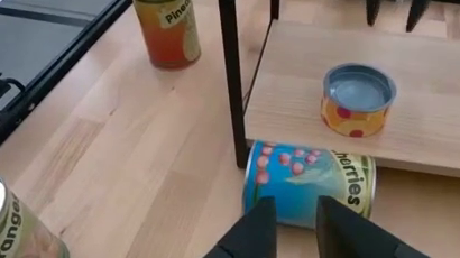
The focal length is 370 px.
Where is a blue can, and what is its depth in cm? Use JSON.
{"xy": [295, 173], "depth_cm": 28.1}
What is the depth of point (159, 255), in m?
0.307
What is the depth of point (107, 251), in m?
0.308
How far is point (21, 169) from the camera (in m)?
0.360
